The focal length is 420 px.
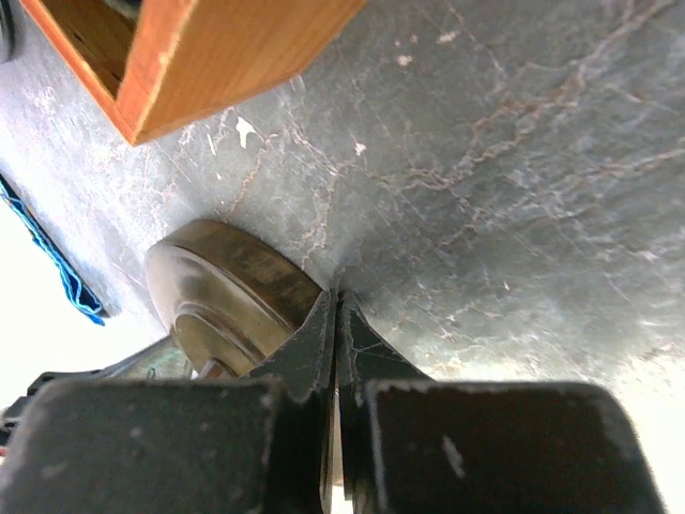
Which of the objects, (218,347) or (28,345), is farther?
(28,345)

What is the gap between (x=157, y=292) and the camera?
216 mm

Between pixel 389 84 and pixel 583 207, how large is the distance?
0.159 feet

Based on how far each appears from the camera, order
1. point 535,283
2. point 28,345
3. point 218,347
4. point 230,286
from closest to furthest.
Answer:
point 535,283
point 230,286
point 218,347
point 28,345

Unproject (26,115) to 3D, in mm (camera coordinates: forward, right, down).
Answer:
(265, -203, -92)

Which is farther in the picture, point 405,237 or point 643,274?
point 405,237

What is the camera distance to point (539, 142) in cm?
8.0

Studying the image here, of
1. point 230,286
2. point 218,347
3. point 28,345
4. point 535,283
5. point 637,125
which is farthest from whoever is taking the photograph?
point 28,345

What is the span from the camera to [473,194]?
0.095 metres

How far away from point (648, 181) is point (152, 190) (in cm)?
20.1

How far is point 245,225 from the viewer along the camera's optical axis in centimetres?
16.8

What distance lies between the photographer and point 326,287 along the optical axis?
0.511 ft

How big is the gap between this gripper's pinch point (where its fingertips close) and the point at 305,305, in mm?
12

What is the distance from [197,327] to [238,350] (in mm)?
29

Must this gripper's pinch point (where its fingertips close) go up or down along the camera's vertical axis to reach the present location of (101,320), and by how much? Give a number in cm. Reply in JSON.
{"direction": "down", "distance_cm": 5.6}

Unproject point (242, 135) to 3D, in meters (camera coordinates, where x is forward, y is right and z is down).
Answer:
(0.137, -0.033, -0.040)

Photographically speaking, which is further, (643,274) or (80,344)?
(80,344)

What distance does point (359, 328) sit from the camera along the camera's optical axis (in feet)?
0.351

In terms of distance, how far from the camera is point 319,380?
0.246 ft

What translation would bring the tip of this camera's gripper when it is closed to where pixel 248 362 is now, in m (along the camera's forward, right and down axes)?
(0.028, -0.038, 0.027)

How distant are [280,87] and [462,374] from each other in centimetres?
10.3

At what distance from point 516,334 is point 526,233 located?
0.032 m

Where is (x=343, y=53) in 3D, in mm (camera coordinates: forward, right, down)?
(96, 0, -47)

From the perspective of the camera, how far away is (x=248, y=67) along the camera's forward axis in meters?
0.080

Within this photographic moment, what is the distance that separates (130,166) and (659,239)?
216mm

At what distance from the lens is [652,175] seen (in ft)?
0.234

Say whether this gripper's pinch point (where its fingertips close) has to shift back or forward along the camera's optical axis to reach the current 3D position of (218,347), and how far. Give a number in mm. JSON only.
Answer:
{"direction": "forward", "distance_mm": 42}
